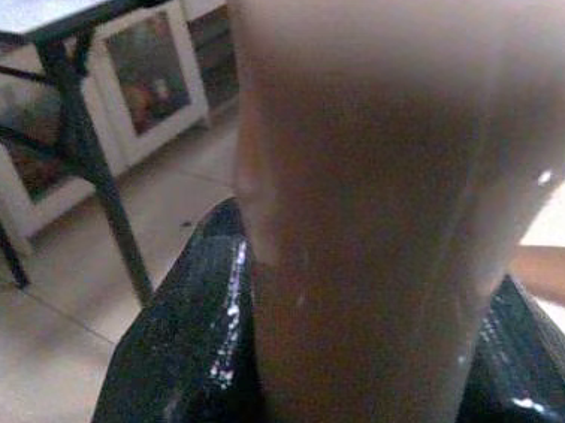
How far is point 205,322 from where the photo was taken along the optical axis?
0.200 feet

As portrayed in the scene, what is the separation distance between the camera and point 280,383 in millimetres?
60

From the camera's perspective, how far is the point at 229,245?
0.219 feet

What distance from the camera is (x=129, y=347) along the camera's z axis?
0.072 meters

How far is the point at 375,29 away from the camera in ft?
0.172

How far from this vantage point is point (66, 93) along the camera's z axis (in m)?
0.743

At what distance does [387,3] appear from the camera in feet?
0.171

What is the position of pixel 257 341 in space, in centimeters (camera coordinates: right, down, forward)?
(-0.2, 1.2, 5.9)

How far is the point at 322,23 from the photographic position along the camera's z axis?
2.13 inches

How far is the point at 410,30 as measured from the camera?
0.052m

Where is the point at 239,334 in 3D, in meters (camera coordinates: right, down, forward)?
(-0.004, 0.012, 0.059)
